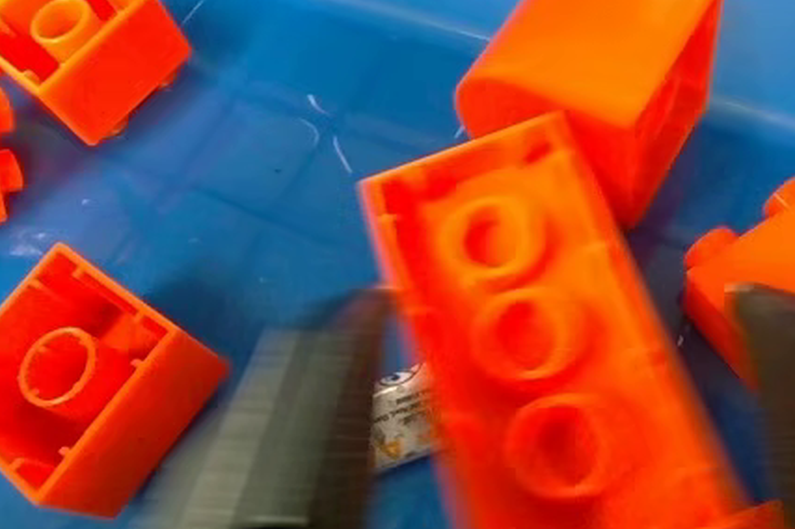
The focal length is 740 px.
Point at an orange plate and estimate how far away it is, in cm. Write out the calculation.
Position in the image: (581, 455)
Opposite edges: (437, 395), (654, 316)
Span in the image = sqrt((654 - 437)^2 + (395 - 316)^2) = 231 px
Physical span: about 3.0 cm
Depth = focal length * physical span / span in the image = 740 * 3.0 / 231 = 9.6 cm
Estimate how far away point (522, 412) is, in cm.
9.0
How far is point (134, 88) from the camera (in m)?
0.168
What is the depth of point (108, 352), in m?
0.124
